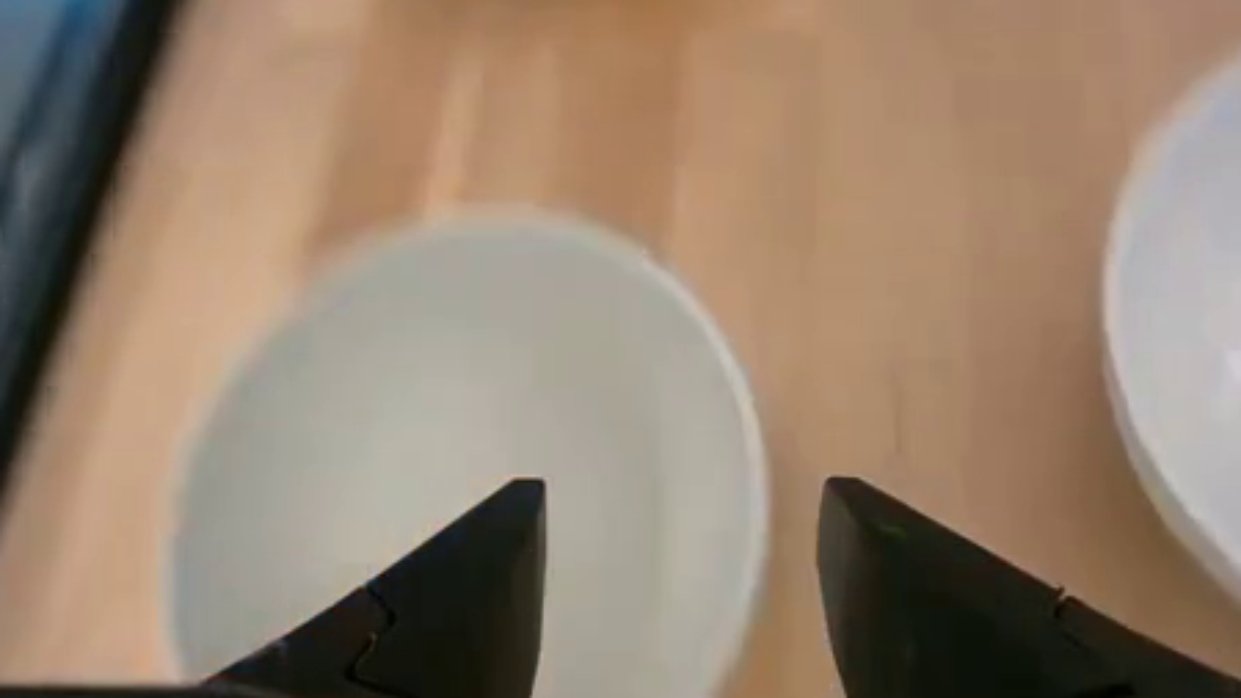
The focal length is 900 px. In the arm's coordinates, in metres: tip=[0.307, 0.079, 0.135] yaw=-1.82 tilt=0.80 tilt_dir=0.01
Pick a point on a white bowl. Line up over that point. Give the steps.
White bowl: pixel (351, 464)
Spot straight below the gripper: (790, 645)
Offset right in the picture ≈ -0.118 m
Offset up in the picture ≈ 0.050 m
Picture right, in the arm's axes = (cos(yaw), sin(yaw)) = (cos(-1.82), sin(-1.82)) = (-0.247, -0.969)
Picture up, in the arm's axes = (-sin(yaw), cos(yaw)) = (0.969, -0.247)
Move = offset right × picture right + offset up × picture up = -0.118 × (-0.247, -0.969) + 0.050 × (0.969, -0.247) = (0.078, 0.102) m
Target = tip + move = (0.307, 0.079) + (0.078, 0.102) = (0.385, 0.181) m
Length of the move = √(0.078² + 0.102²) = 0.128 m
Already lined up (within 0.02 m)? 0.128 ≥ 0.02, so no
